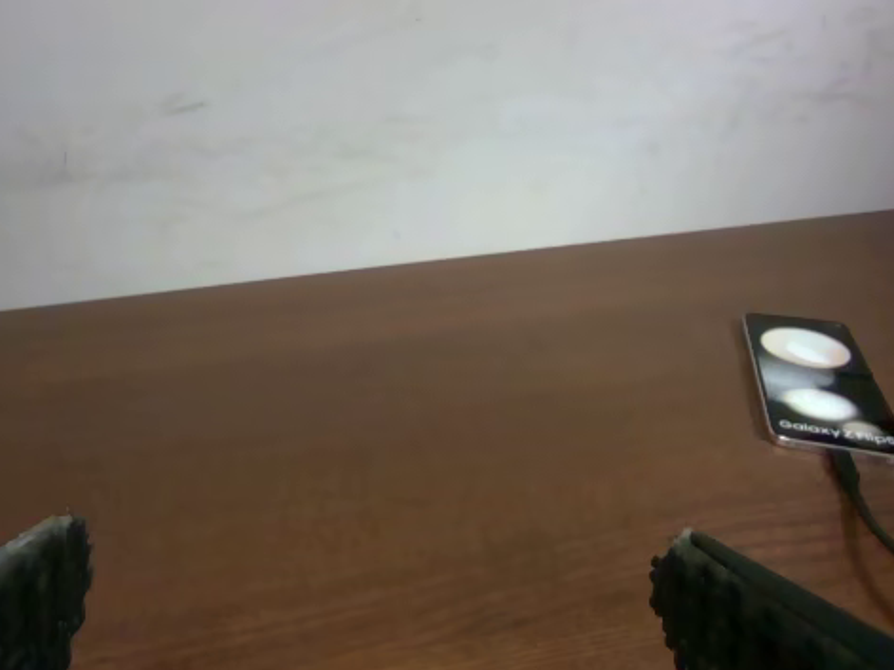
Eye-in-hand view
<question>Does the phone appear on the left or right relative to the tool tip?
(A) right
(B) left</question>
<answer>(A) right</answer>
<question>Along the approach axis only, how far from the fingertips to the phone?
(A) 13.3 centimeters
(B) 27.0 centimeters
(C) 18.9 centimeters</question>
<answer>(B) 27.0 centimeters</answer>
